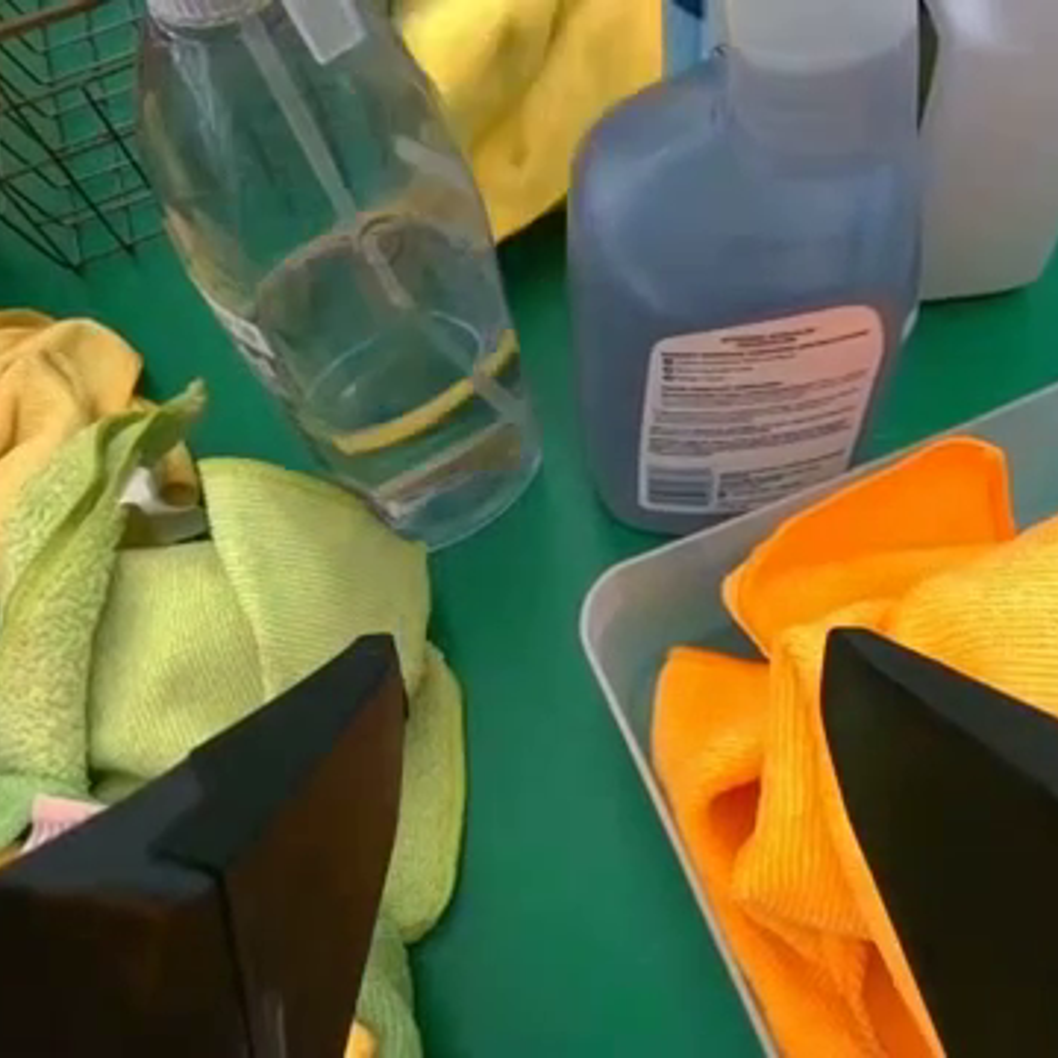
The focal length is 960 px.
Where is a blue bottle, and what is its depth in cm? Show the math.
Location: (739, 295)
Edges: (568, 267), (921, 267)
Size in pixels = 921 - 568 = 353 px
Real size: about 9.0 cm
Distance from the camera = focal length * real size / size in pixels = 960 * 9.0 / 353 = 24.5 cm
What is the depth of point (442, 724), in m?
0.310
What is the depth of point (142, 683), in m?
0.281
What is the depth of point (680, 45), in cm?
29.4
